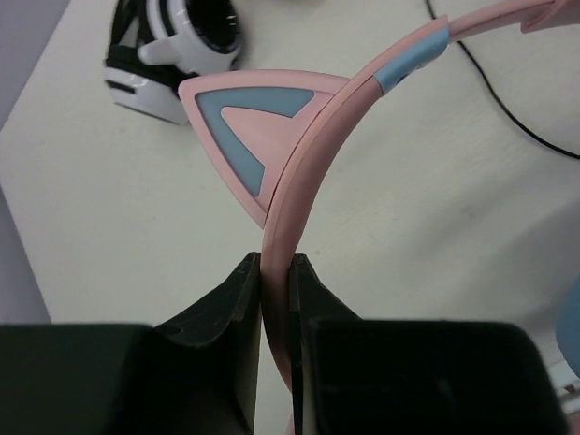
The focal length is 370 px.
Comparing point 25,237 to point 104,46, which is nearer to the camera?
point 104,46

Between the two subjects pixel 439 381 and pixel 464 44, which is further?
pixel 464 44

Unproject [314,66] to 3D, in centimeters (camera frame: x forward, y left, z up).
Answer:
(33.5, -2.3, 13.8)

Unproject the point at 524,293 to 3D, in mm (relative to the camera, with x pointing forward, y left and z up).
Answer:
(254, -165, -53)

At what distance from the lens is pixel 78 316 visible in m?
0.52

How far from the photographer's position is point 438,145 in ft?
0.93

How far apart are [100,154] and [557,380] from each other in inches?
21.38

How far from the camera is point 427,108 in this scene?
0.29 meters

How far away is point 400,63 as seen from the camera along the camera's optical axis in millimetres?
113

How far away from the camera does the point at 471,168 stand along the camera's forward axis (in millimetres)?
271

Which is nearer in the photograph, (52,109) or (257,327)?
(257,327)

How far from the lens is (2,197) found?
26.25 inches

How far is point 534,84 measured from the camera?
0.25 meters

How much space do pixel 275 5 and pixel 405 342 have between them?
0.39m

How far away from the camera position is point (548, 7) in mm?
112

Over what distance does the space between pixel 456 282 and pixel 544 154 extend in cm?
10.8

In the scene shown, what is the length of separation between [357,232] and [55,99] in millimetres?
516

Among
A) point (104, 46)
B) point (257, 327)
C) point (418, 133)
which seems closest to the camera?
point (257, 327)

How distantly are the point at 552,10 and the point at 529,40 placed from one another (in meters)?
0.17

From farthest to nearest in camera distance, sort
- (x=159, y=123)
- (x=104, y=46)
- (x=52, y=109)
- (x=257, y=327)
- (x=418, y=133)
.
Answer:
1. (x=52, y=109)
2. (x=104, y=46)
3. (x=159, y=123)
4. (x=418, y=133)
5. (x=257, y=327)

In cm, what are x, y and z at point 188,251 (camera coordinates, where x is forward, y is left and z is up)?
(41.4, 11.5, -3.8)

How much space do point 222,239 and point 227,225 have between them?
1.7 cm

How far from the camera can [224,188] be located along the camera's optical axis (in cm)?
38.8
